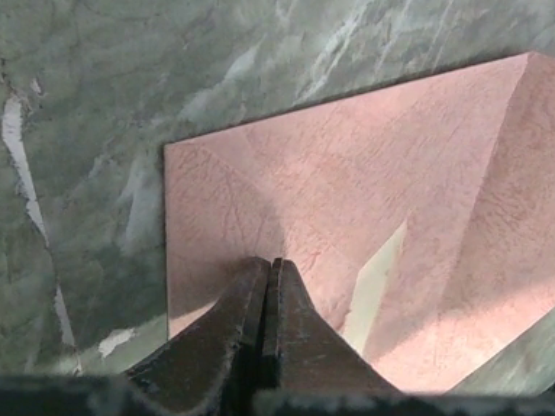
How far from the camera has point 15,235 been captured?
10.8cm

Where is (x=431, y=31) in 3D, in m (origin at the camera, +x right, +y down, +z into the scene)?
(0.036, -0.041, 0.143)

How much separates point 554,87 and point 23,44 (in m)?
0.151

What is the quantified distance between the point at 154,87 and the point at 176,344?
0.143 feet

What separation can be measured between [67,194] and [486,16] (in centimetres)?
10.8

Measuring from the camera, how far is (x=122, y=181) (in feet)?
0.376

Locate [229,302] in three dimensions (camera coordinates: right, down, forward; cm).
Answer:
(-0.8, 1.7, 11.1)

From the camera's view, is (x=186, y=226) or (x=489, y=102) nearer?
(x=186, y=226)

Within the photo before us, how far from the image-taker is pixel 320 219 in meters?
0.155

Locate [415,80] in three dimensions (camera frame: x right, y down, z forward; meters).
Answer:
(0.033, -0.031, 0.149)

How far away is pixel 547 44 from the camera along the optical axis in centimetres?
17.7

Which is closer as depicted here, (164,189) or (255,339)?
(255,339)

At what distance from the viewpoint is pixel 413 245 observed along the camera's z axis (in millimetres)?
192

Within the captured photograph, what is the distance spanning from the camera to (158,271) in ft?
0.439

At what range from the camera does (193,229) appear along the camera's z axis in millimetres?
132

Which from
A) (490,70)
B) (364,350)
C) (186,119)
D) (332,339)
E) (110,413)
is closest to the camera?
(110,413)

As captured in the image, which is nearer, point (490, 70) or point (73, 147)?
point (73, 147)

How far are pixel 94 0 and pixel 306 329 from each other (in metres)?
0.059

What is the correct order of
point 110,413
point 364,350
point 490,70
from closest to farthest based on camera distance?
point 110,413 → point 490,70 → point 364,350

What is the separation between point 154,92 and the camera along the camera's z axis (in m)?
0.108

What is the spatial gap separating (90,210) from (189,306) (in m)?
0.040

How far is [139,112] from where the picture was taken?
109 mm
